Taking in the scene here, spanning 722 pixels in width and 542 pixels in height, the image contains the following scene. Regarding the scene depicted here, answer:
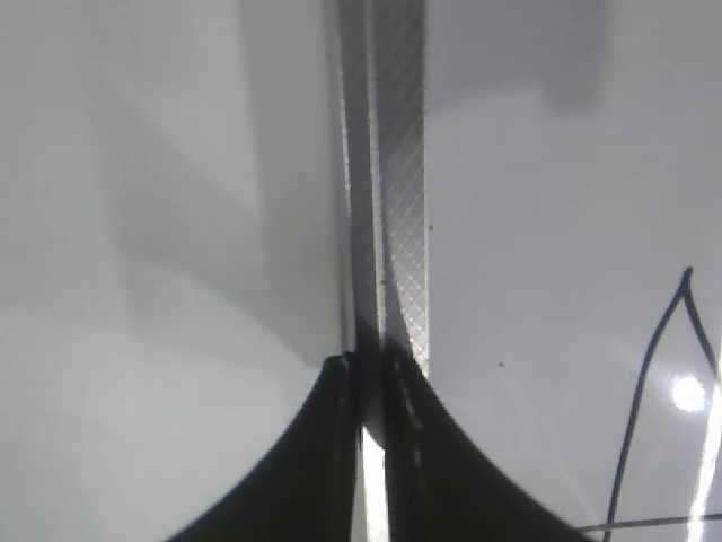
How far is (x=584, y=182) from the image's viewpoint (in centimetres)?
15.9

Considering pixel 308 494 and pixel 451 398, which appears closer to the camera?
pixel 308 494

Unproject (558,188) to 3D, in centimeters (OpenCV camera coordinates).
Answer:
(5.6, -1.8, 15.9)

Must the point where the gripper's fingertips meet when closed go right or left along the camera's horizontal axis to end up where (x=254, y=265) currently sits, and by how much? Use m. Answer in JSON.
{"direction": "left", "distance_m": 0.032}

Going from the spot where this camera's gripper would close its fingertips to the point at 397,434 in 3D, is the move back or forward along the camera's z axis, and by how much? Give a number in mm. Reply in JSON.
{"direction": "back", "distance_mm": 29}

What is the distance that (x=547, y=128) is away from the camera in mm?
153

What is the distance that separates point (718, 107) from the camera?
0.157 metres

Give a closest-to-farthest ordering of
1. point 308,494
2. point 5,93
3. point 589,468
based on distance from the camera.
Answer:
point 308,494
point 5,93
point 589,468

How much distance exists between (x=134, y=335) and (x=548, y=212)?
0.121m

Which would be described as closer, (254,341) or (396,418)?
(396,418)

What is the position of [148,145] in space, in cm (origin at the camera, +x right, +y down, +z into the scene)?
(-5.3, -2.7, 13.8)

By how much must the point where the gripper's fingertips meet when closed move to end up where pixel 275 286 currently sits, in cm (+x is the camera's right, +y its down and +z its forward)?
(-2.6, -2.6, 3.4)

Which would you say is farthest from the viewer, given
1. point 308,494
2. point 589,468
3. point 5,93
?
point 589,468

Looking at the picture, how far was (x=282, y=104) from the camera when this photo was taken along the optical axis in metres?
0.131

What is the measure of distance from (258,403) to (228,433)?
1.4 cm

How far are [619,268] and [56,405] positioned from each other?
168 mm

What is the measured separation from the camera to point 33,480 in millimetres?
164

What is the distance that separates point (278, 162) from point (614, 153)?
9.4 centimetres

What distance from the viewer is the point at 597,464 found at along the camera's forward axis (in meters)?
0.188

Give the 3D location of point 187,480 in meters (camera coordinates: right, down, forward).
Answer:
(-0.053, 0.069, 0.171)

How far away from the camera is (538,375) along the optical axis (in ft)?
0.575

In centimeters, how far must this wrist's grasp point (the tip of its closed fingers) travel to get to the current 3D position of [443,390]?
5.6

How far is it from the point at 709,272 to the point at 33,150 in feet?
0.630

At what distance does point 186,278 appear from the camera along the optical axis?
150mm

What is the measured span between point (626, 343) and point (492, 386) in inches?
1.78

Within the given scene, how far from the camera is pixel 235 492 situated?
7.0 centimetres
